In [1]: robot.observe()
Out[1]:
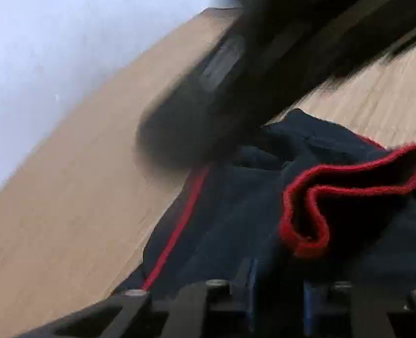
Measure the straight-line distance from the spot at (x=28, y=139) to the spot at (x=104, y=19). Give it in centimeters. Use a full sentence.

The Euclidean distance from the spot at (x=28, y=139) to the spot at (x=104, y=19) measures 29.1 centimetres.

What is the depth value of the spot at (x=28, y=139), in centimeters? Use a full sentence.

The camera is separated from the spot at (x=28, y=139) by 65.0 centimetres.

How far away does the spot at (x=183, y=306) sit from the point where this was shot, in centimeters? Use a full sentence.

The distance between the lens and the spot at (x=183, y=306) is 8.8 centimetres.

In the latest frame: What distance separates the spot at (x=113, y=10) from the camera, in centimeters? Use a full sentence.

From where the picture was taken, the spot at (x=113, y=10) is about 73.7 centimetres away.

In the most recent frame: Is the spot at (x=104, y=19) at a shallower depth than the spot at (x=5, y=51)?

nope

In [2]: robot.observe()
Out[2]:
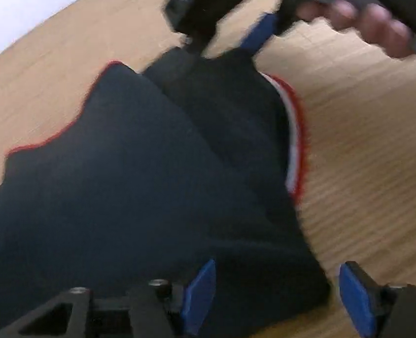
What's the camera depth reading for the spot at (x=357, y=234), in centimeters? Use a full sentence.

The camera is separated from the spot at (x=357, y=234) by 19.7 centimetres.

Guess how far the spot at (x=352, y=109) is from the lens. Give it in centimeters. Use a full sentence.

The camera sees the spot at (x=352, y=109) at a depth of 25.0 centimetres.

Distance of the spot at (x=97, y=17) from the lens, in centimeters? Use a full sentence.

The estimated depth of the spot at (x=97, y=17) from the camera is 49.8 centimetres.

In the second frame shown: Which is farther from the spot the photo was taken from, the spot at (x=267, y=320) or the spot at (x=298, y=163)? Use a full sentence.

Comparing the spot at (x=298, y=163) and the spot at (x=267, y=320), the more distant object is the spot at (x=298, y=163).

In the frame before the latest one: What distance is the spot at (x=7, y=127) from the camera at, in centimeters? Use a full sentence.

The picture puts the spot at (x=7, y=127) at a depth of 61.8 centimetres.

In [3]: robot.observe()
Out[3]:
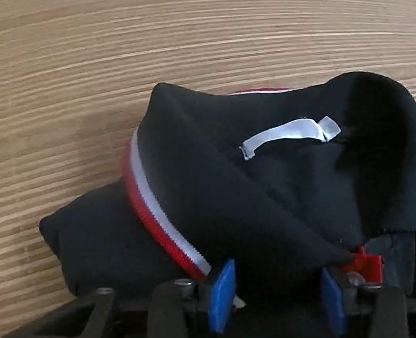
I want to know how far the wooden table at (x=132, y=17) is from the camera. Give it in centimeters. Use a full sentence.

The range from the camera to the wooden table at (x=132, y=17) is 28.7 centimetres.

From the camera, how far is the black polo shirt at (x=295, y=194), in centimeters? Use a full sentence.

The black polo shirt at (x=295, y=194) is at a depth of 17.2 centimetres.

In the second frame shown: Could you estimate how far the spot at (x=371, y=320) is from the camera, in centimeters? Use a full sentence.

The estimated depth of the spot at (x=371, y=320) from the camera is 8.6 centimetres.

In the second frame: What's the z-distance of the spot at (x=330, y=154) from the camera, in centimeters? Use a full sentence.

By my estimate, the spot at (x=330, y=154) is 23.5 centimetres from the camera.

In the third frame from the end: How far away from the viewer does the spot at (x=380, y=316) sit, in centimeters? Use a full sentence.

The camera sees the spot at (x=380, y=316) at a depth of 7.4 centimetres.

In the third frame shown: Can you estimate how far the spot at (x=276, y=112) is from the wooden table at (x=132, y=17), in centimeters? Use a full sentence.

Measured point to point, the wooden table at (x=132, y=17) and the spot at (x=276, y=112) are 16.4 centimetres apart.

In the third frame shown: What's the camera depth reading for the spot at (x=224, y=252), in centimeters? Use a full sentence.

The spot at (x=224, y=252) is at a depth of 14.1 centimetres.

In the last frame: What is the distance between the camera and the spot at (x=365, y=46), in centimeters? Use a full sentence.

Measured from the camera, the spot at (x=365, y=46) is 31.3 centimetres away.

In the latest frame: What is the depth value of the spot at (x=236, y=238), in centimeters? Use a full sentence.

The spot at (x=236, y=238) appears at a camera distance of 13.9 centimetres.

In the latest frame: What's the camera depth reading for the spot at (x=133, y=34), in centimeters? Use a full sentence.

The spot at (x=133, y=34) appears at a camera distance of 27.4 centimetres.

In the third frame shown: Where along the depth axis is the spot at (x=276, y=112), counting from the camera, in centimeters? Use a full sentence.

The picture puts the spot at (x=276, y=112) at a depth of 20.3 centimetres.

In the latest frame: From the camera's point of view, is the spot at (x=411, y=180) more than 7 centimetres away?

yep

